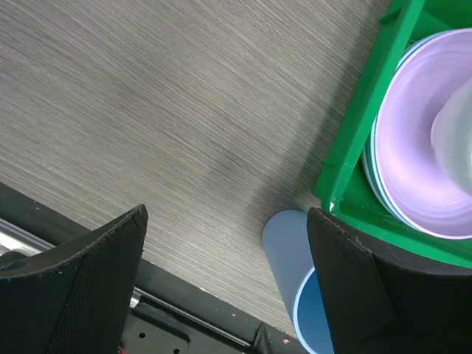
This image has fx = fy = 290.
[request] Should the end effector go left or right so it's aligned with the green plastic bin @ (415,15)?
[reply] Right.
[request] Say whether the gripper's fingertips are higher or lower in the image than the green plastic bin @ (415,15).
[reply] Lower.
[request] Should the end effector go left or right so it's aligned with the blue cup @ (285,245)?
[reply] Right.
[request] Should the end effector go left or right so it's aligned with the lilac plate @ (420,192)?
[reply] Right.
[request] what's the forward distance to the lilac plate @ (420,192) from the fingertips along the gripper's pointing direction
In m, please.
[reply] Roughly 0.098 m.
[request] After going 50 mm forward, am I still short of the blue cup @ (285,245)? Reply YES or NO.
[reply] NO.
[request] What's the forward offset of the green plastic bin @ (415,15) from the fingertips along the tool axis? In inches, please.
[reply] Roughly 6.6 in.
